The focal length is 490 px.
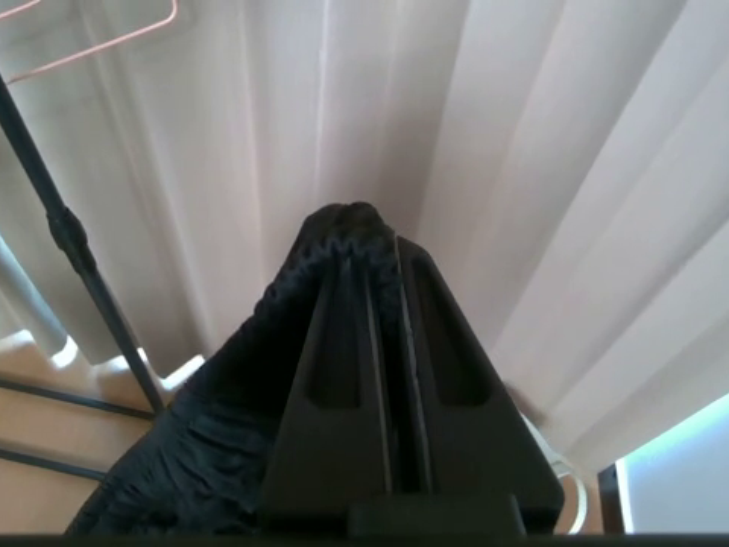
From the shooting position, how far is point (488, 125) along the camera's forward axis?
1.882 feet

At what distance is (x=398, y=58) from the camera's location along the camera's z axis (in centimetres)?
54.0

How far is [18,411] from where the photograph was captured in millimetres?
1193

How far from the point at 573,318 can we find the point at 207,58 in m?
0.67

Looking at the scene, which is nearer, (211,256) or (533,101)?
(533,101)

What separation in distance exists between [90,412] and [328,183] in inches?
38.15

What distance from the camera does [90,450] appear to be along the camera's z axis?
115.7cm

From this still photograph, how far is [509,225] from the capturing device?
2.272 feet

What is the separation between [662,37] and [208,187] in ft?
1.97

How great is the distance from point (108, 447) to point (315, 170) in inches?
37.21

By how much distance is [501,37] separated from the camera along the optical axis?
491 mm

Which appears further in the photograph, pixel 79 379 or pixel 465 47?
pixel 79 379

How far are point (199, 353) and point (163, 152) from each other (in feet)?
2.35

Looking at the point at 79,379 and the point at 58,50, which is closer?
the point at 58,50

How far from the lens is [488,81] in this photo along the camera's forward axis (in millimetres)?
532

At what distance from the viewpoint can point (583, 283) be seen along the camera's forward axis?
751mm

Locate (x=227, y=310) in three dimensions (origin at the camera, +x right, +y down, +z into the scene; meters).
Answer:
(-0.285, 0.077, 1.010)

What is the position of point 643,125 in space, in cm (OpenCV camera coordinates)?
(29.7, -15.8, 53.3)

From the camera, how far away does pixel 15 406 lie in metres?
1.20

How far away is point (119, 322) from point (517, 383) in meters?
0.75

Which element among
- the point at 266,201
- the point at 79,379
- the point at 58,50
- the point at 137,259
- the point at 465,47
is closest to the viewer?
the point at 465,47

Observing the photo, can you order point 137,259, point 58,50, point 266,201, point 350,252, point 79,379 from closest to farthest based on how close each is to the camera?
point 350,252
point 58,50
point 266,201
point 137,259
point 79,379

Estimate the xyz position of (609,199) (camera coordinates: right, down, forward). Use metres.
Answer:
(0.304, -0.091, 0.621)
